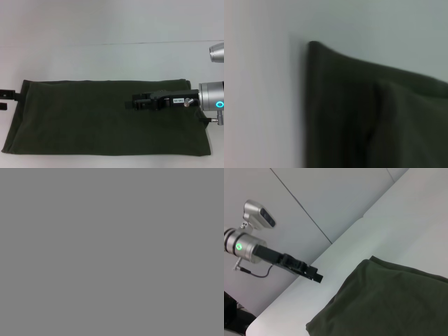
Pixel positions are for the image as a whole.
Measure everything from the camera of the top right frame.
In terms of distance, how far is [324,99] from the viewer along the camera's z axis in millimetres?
275

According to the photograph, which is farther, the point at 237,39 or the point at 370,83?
the point at 370,83

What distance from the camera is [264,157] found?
23.8cm

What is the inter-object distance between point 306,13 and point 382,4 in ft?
0.295

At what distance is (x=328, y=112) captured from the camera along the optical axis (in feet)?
0.899

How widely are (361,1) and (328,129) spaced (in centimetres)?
12.6

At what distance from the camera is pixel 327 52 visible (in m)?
0.286

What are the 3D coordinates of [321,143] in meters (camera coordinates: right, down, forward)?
(-0.010, 0.041, 0.264)

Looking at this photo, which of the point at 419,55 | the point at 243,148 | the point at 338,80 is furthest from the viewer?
the point at 419,55

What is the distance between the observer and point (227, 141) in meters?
0.227

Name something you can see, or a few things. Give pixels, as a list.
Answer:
- shirt (419, 142)

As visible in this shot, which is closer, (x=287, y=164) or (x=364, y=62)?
(x=287, y=164)

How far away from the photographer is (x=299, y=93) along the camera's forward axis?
266 mm

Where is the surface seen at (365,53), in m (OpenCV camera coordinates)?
(0.025, -0.025, 0.316)

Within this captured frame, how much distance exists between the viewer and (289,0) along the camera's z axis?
28.5cm

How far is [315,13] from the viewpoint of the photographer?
297 millimetres

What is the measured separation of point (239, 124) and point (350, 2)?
14.7 cm

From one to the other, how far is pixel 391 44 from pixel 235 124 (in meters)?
0.164
